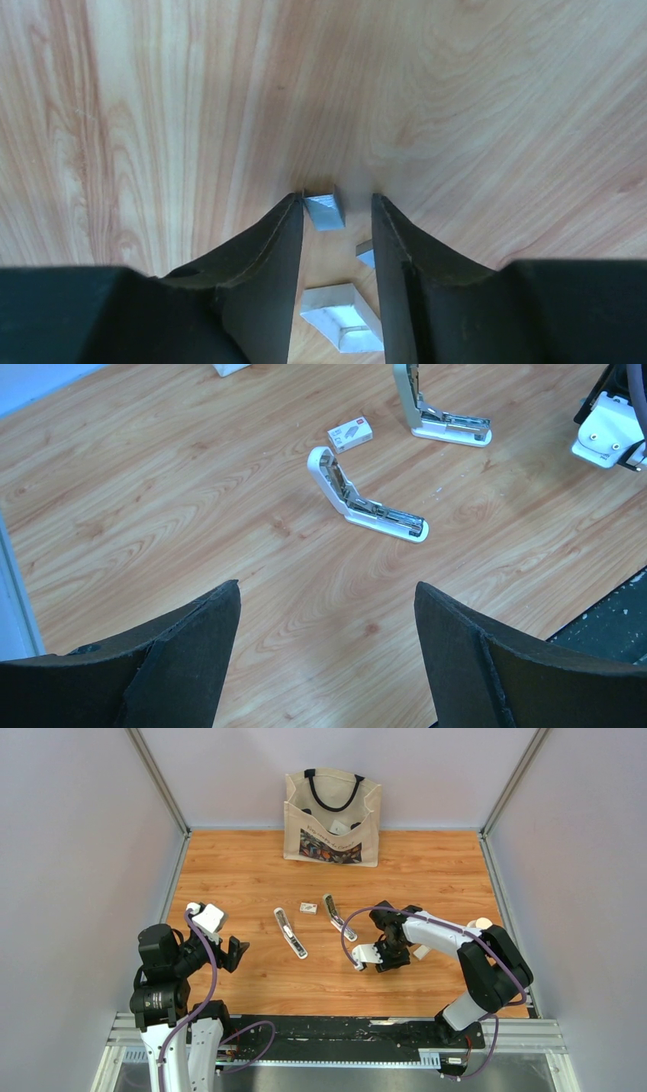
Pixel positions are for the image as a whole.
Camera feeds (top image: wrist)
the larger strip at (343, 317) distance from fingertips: 0.08 metres.
